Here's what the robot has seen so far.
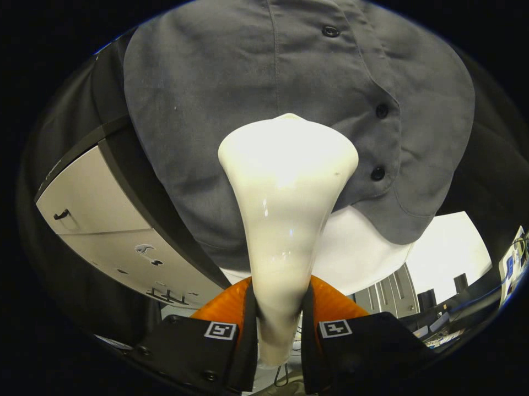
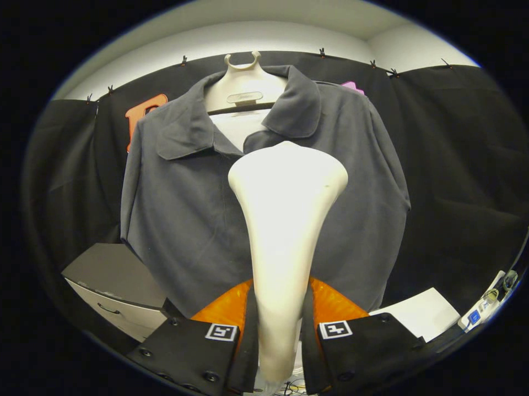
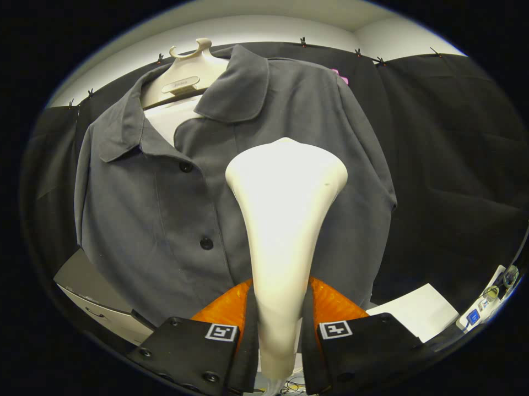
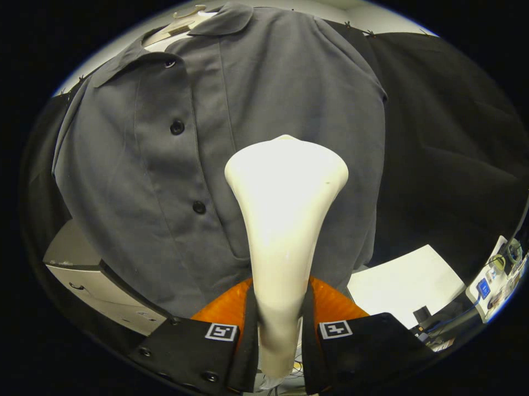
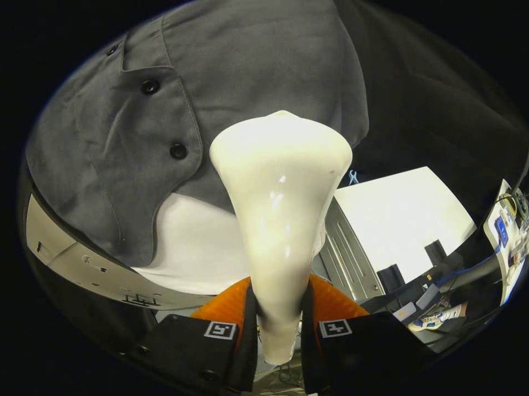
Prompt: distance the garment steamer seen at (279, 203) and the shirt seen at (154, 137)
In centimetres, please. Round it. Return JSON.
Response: {"estimate_cm": 13}

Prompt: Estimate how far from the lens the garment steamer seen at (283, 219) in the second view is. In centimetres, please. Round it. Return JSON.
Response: {"estimate_cm": 12}

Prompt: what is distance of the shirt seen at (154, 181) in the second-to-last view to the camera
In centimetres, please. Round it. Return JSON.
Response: {"estimate_cm": 18}

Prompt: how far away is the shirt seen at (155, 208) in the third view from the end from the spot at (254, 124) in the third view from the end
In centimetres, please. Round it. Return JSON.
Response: {"estimate_cm": 16}

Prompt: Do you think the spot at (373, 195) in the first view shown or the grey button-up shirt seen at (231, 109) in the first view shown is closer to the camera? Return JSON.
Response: {"estimate": "grey button-up shirt seen at (231, 109) in the first view shown"}

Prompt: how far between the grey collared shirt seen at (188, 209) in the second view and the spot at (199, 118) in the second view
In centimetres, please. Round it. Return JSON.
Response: {"estimate_cm": 15}

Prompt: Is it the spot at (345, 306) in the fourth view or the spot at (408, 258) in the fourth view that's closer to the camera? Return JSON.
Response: {"estimate": "spot at (345, 306) in the fourth view"}

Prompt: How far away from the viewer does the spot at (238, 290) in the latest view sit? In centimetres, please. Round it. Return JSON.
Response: {"estimate_cm": 11}

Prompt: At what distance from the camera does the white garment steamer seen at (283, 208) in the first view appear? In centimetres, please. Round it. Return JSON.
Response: {"estimate_cm": 12}

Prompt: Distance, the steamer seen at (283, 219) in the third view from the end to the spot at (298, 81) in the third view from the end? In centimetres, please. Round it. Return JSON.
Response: {"estimate_cm": 20}

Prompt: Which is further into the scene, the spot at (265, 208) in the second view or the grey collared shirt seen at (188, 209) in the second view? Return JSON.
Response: {"estimate": "grey collared shirt seen at (188, 209) in the second view"}

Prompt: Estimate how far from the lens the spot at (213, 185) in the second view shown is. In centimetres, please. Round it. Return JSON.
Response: {"estimate_cm": 24}

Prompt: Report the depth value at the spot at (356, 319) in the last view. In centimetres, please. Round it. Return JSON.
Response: {"estimate_cm": 6}

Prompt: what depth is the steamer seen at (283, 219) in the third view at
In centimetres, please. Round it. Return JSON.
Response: {"estimate_cm": 12}

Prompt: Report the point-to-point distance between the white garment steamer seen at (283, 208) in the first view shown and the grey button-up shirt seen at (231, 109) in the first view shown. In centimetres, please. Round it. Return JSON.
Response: {"estimate_cm": 10}

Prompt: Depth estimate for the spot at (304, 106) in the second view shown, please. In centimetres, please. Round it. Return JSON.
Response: {"estimate_cm": 22}

